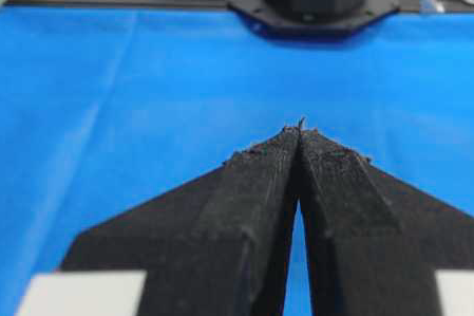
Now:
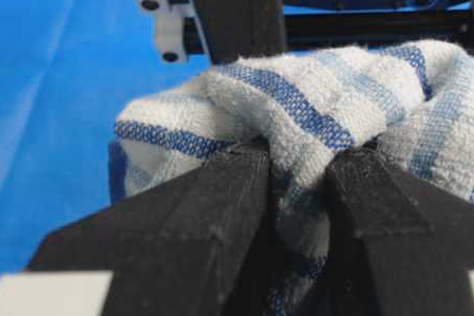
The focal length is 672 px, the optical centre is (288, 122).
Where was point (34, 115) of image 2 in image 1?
[95, 127]
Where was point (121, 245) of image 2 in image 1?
on the gripper
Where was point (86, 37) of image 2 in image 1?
[135, 74]
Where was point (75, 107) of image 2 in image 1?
[128, 121]
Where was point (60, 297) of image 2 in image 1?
on the gripper
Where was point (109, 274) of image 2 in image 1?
on the gripper
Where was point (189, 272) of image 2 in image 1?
on the gripper
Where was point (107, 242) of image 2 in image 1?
on the gripper
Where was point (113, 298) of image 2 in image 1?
on the gripper
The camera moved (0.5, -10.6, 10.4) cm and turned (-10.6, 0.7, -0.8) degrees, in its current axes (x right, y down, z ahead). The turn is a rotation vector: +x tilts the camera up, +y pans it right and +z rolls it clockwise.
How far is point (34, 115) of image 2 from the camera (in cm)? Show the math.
Match in image 1: (95, 127)
Lens distortion: small
With the camera's turn undone = (95, 127) rotated by (10.6, -0.7, 0.8) degrees = (84, -2)
Disparity in y = -2 - 115 = -117 px
Pixels from centre = -2 - 122 = -124 px
Depth = (focal length × move down - pixels from centre × move ahead) / disparity = (672 × (-10.6) - (-124) × 10.4) / (-117) = (-7123.2 - (-1289.6)) / (-117) = -5833.6 / (-117) = 49.9 cm
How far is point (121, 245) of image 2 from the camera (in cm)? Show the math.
Match in image 1: it moves with the camera, so can't triangulate
Depth by eye ≈ 9.1 cm
